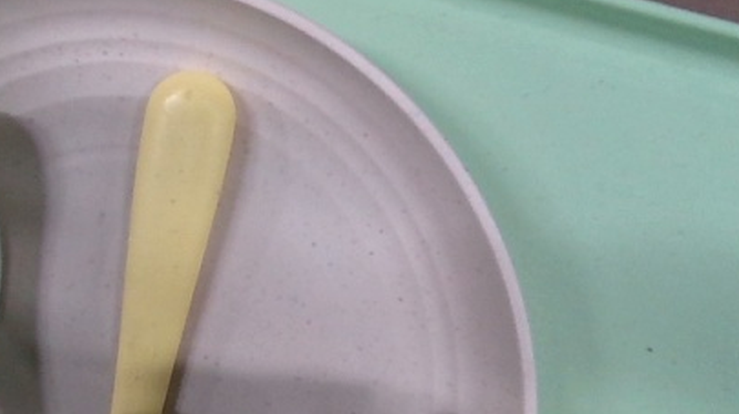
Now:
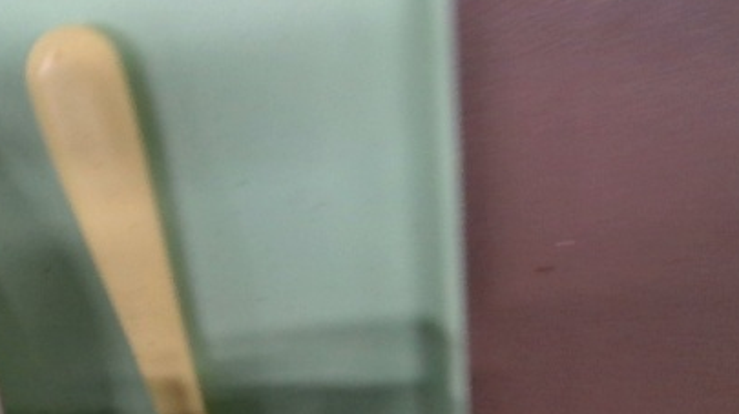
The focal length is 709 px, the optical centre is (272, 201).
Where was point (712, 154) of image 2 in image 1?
out of view
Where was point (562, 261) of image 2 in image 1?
out of view
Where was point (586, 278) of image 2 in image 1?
out of view
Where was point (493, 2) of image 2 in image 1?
out of view
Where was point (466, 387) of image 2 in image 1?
out of view
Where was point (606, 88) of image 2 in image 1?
out of view
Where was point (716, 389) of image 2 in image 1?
out of view
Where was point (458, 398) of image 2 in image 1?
out of view
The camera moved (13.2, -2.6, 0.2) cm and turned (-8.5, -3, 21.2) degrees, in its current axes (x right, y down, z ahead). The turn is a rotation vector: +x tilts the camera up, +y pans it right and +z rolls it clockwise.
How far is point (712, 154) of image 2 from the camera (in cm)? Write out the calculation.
In image 1: out of view, so can't triangulate
Estimated depth ≈ 14.8 cm
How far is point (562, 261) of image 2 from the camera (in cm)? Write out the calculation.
In image 1: out of view, so can't triangulate
Estimated depth ≈ 15.7 cm
